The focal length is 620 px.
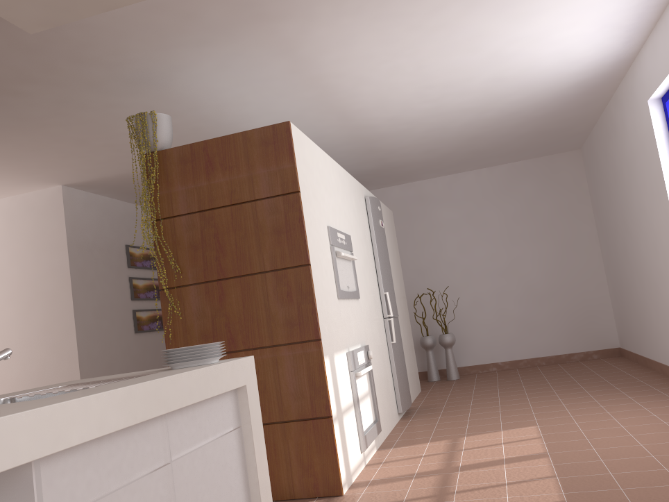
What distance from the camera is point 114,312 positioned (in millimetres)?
6192

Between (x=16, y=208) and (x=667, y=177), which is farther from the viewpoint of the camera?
(x=16, y=208)

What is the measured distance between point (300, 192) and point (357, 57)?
1.10 meters

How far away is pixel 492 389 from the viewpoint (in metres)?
6.07

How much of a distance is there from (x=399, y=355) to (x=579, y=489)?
2618mm

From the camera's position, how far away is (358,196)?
16.5 feet

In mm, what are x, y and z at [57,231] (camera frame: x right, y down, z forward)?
(-2564, -180, 5693)

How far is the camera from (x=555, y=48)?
4211mm

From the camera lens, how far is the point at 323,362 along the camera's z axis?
10.6 ft

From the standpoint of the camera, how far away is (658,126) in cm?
450

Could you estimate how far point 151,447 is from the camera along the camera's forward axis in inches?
66.7

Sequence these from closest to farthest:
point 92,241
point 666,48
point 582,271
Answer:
1. point 666,48
2. point 92,241
3. point 582,271

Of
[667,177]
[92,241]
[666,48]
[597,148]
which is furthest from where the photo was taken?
[597,148]

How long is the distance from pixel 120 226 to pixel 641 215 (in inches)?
200

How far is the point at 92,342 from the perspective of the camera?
18.9 ft

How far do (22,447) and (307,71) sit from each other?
3205 millimetres

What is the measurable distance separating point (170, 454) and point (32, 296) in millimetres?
4565

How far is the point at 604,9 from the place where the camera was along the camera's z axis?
372 cm

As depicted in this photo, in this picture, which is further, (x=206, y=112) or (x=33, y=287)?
(x=33, y=287)

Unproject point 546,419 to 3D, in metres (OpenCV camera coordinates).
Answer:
(1.48, 1.17, 4.30)

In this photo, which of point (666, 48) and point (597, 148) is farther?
point (597, 148)

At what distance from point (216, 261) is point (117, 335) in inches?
128

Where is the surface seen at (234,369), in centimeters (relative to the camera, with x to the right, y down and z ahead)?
(-36, 43, 221)
